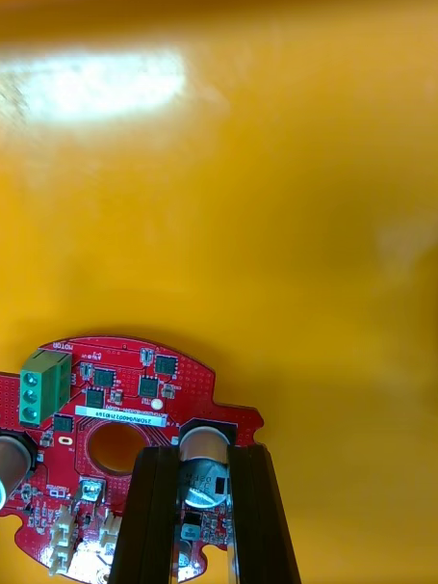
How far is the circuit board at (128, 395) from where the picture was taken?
about 116mm
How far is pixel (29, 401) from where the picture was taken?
about 105mm
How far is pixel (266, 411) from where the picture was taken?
about 136mm
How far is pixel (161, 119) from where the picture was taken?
about 99mm
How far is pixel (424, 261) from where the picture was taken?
about 114mm
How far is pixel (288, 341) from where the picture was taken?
about 124mm
